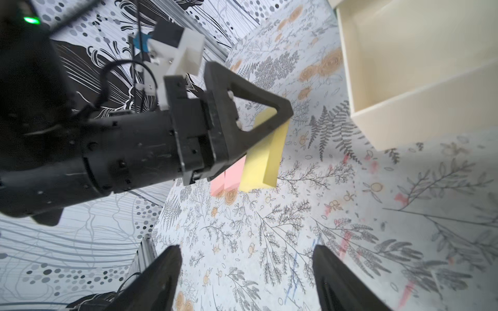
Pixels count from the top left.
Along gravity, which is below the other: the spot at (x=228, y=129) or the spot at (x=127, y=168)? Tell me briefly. The one that's lower is the spot at (x=228, y=129).
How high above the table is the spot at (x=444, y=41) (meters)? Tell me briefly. The spot at (x=444, y=41) is 0.057 m above the table.
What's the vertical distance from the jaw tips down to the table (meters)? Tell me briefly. The fingertips are 0.120 m off the table.
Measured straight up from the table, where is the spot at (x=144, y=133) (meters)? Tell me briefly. Relative to the table, the height of the spot at (x=144, y=133) is 0.181 m.
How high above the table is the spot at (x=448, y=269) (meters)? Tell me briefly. The spot at (x=448, y=269) is 0.000 m above the table.
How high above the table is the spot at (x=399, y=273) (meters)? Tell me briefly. The spot at (x=399, y=273) is 0.000 m above the table.
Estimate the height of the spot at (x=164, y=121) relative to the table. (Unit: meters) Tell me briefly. The spot at (x=164, y=121) is 0.173 m above the table.
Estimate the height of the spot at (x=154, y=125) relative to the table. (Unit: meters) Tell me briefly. The spot at (x=154, y=125) is 0.178 m above the table.
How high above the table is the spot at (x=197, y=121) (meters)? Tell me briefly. The spot at (x=197, y=121) is 0.160 m above the table.
